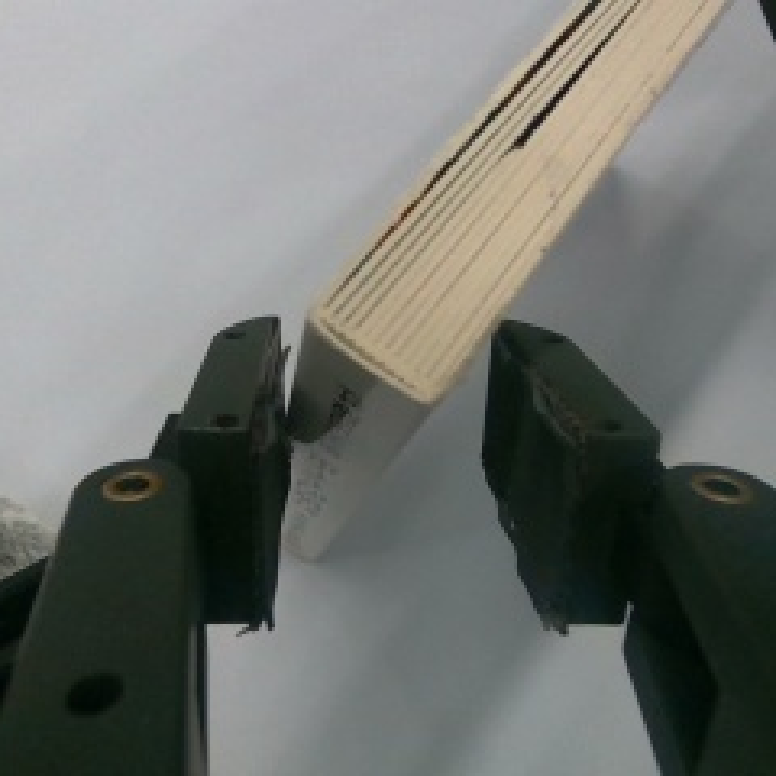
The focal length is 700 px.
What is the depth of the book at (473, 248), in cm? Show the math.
Actual span ≈ 2.1 cm
Opposite edges: (406, 196), (523, 287)
Span in the image = √((523 − 406)² + (287 − 196)²) = 148 px
Distance from the camera = focal length × actual span ÷ span in the image = 700 × 2.1 ÷ 148 = 9.9 cm
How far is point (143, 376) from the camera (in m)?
0.215
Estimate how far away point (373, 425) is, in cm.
9.8
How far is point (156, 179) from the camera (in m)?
0.256
